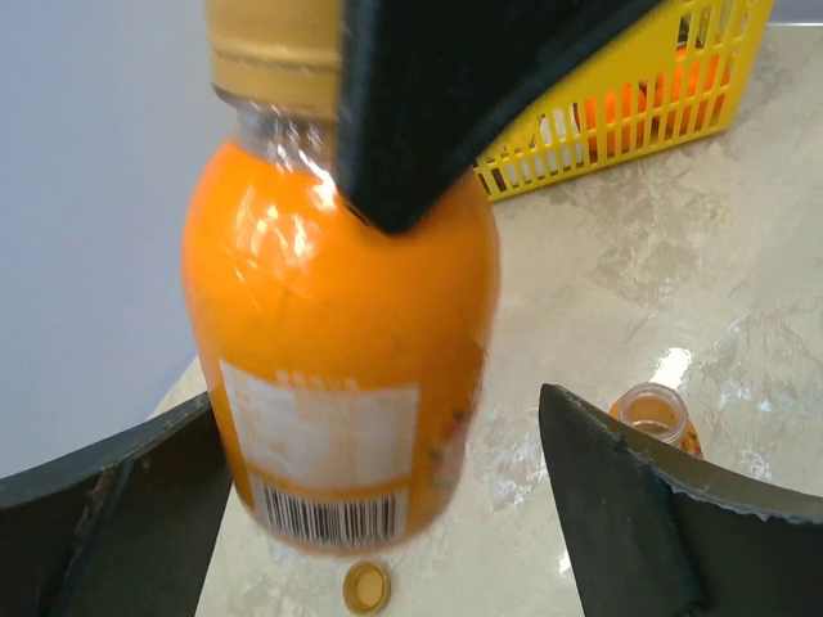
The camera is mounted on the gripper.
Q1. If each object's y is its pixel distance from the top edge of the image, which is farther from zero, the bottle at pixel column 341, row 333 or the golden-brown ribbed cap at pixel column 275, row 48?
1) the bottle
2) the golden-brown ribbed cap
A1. 1

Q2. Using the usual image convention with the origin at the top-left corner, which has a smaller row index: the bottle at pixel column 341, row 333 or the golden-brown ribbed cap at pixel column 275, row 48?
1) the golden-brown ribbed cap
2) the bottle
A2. 1

